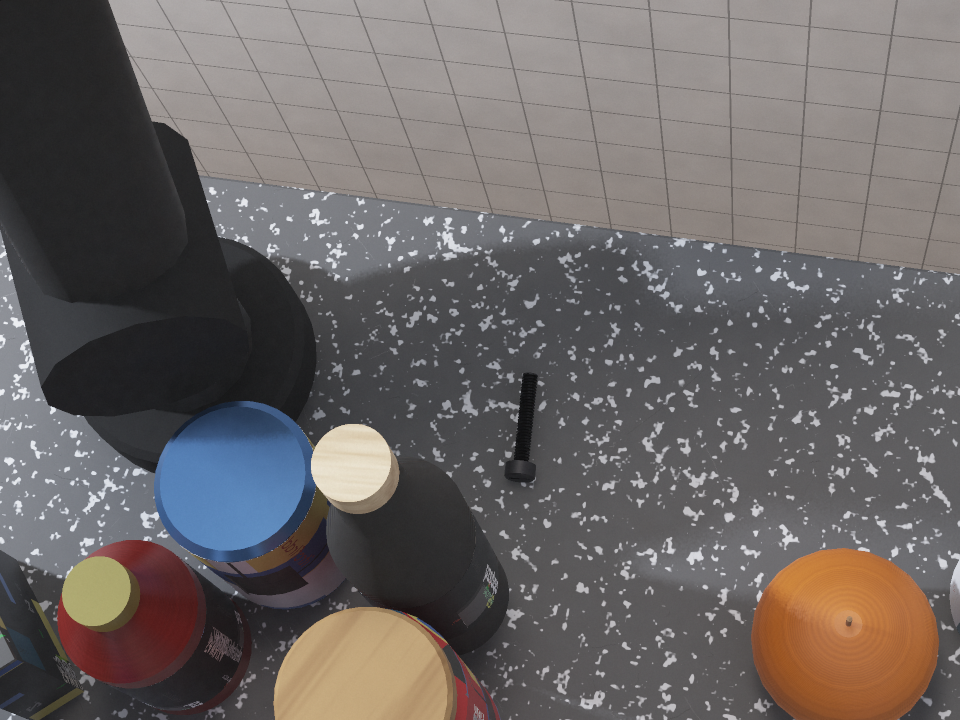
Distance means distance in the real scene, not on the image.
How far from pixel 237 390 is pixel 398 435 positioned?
84 mm

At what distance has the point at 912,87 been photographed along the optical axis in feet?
3.311

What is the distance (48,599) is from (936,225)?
2.016 feet

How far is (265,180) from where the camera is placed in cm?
133.1

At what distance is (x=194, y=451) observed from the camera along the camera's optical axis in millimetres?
803

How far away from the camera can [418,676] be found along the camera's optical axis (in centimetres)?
72.2

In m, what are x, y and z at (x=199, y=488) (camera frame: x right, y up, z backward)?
(-0.124, -0.057, -0.797)

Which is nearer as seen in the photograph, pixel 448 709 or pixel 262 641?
pixel 448 709

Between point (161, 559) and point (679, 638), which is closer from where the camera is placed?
point (161, 559)

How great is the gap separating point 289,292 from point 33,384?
0.496ft

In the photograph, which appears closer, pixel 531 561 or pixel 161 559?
pixel 161 559

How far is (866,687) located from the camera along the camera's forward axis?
2.525 feet

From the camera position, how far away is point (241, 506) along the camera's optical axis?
0.791 metres

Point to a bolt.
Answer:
(520, 461)

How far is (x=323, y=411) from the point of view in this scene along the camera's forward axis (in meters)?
0.919

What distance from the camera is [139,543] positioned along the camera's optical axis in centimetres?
80.7

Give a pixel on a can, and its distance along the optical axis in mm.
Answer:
(248, 503), 792 mm

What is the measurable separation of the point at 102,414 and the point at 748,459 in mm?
309

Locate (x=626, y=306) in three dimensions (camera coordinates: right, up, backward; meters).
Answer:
(0.074, 0.027, -0.916)
